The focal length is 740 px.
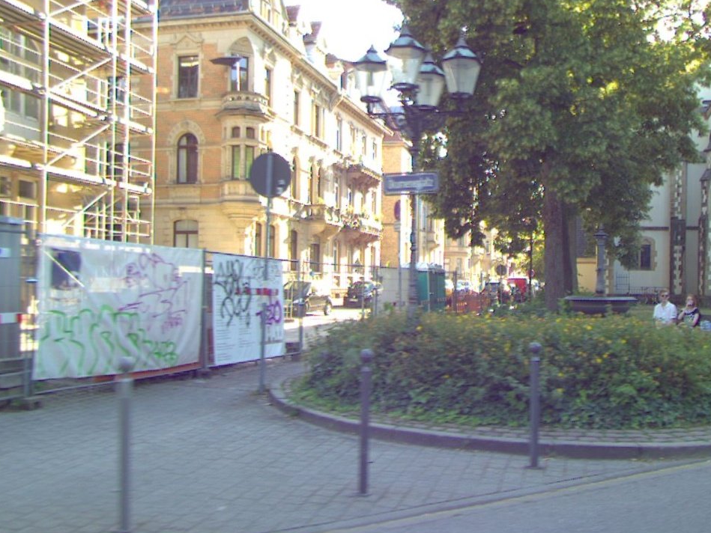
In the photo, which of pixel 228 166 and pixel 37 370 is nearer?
pixel 37 370

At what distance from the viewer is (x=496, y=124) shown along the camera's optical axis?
14.7m

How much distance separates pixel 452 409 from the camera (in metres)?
7.57

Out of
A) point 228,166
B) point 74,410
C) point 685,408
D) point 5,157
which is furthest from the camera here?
point 228,166

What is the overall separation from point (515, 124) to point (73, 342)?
9.26 metres

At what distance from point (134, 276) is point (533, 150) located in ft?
28.7

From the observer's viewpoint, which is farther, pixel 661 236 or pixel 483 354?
pixel 661 236

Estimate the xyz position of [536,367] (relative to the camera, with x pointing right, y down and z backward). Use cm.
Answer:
(187, 101, -751)

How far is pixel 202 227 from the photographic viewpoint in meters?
36.0

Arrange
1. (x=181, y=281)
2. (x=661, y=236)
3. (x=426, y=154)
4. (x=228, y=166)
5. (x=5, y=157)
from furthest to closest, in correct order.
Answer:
1. (x=661, y=236)
2. (x=228, y=166)
3. (x=426, y=154)
4. (x=5, y=157)
5. (x=181, y=281)

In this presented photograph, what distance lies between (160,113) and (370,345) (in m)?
30.4

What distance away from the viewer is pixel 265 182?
10055mm

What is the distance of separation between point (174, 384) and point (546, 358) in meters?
5.37

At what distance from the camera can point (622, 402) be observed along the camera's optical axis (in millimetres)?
7531

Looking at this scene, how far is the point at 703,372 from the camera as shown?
8.23 metres

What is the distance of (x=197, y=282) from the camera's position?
38.8 feet

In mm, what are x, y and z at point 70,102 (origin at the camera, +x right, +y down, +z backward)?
(-8399, -4633, -22172)

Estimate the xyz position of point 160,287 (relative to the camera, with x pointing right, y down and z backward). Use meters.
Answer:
(-2.82, 0.30, -10.81)

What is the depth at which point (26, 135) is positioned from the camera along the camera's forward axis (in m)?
23.0

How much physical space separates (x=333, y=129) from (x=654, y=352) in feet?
144

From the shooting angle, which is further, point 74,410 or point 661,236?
point 661,236

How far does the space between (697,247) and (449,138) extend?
104 feet

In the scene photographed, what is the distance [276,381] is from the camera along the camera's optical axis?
10349mm
